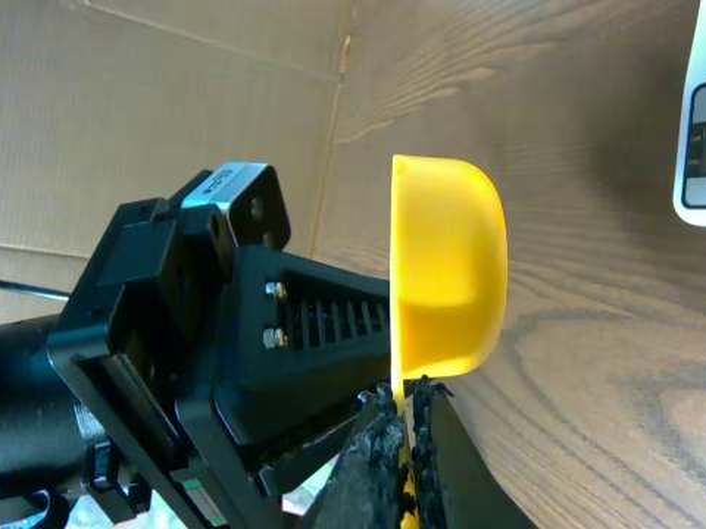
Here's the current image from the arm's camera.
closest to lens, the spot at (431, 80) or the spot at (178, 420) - the spot at (178, 420)
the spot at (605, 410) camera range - 24.7cm
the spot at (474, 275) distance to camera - 10.9cm
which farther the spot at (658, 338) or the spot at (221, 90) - the spot at (221, 90)
